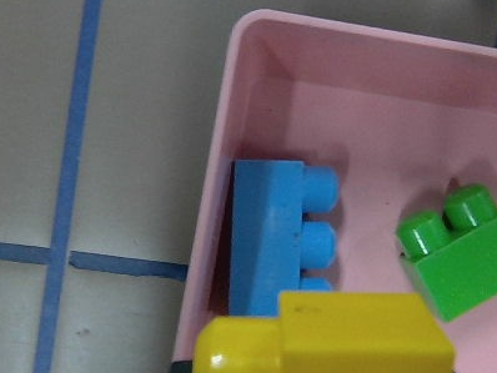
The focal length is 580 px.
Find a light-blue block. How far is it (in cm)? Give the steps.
Position in the image: (276, 243)
Edge pixels: (233, 236), (335, 241)
Size in the image = sqrt((335 - 233)^2 + (241 - 236)^2) = 102 px
True size ≈ 5.7 cm
Distance from the camera = focal length * true size / size in the image = 580 * 5.7 / 102 = 32.4 cm
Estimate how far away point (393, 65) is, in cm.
28.5
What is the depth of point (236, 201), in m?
0.312
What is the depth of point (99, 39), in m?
0.345
